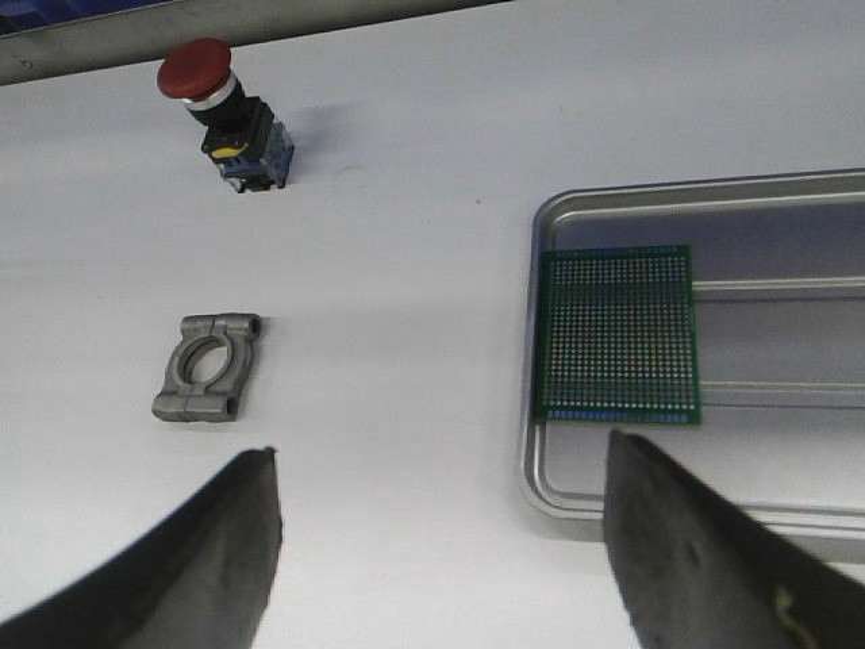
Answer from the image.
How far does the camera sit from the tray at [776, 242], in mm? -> 273 millimetres
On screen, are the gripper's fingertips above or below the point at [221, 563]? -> above
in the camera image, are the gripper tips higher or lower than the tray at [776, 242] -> lower
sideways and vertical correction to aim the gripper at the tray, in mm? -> 137 millimetres to the right; 0 millimetres up
